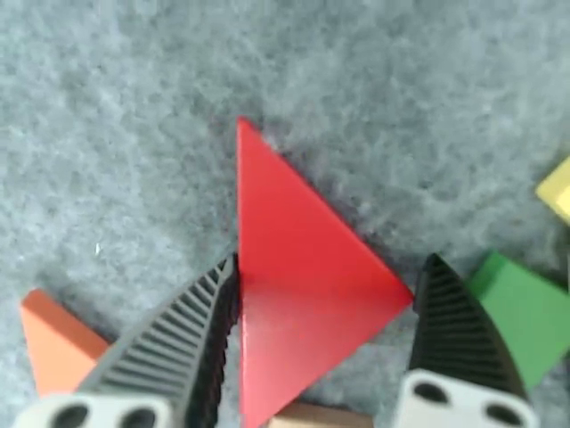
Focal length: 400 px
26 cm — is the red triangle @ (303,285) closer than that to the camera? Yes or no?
yes

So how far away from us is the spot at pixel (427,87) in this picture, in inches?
4.0 in or so.

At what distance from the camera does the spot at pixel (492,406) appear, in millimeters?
About 71 mm from the camera.

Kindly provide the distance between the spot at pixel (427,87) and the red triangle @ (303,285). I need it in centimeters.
Looks like 6.1 cm.

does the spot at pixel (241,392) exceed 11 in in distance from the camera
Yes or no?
no

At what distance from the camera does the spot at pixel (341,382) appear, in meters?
I'd say 0.130 m.

